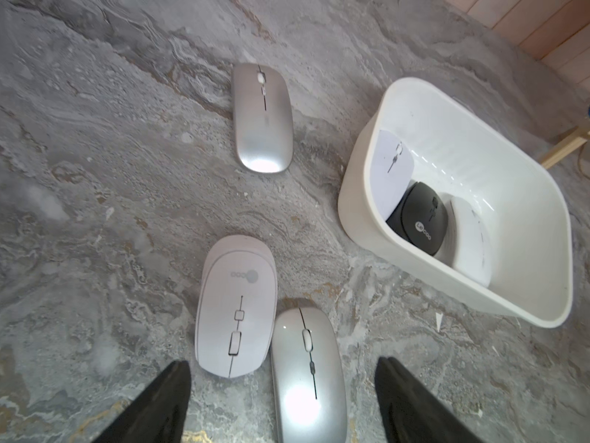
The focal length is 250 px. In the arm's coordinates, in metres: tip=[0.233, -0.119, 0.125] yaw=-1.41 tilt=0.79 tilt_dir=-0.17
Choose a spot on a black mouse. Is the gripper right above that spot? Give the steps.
Black mouse: at (419, 219)
Where the gripper would land: (244, 336)
Gap right in the image ≈ 0.166 m
Gap up in the image ≈ 0.093 m
Image right, in the arm's axes = (cos(yaw), sin(yaw)) = (cos(-1.41), sin(-1.41)) = (0.160, -0.987)
Image up, in the arm's axes = (-sin(yaw), cos(yaw)) = (0.987, 0.160)
Move = gap right × image right + gap up × image up = 0.166 × (0.160, -0.987) + 0.093 × (0.987, 0.160) = (0.118, -0.149) m
Goal = tip + move = (0.233, -0.119) + (0.118, -0.149) = (0.351, -0.268) m
Length of the move = √(0.118² + (-0.149)²) = 0.190 m
Lined up (within 0.02 m)? 0.190 ≥ 0.02, so no
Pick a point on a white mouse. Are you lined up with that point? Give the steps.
White mouse: at (236, 306)
Where the gripper would land: (244, 336)
Gap right in the image ≈ -0.007 m
Gap up in the image ≈ 0.019 m
Image right, in the arm's axes = (cos(yaw), sin(yaw)) = (cos(-1.41), sin(-1.41)) = (0.160, -0.987)
Image up, in the arm's axes = (-sin(yaw), cos(yaw)) = (0.987, 0.160)
Move = gap right × image right + gap up × image up = -0.007 × (0.160, -0.987) + 0.019 × (0.987, 0.160) = (0.018, 0.010) m
Goal = tip + move = (0.233, -0.119) + (0.018, 0.010) = (0.251, -0.109) m
Length of the move = √(0.018² + 0.010²) = 0.021 m
Lined up (within 0.02 m)? 0.021 ≥ 0.02, so no
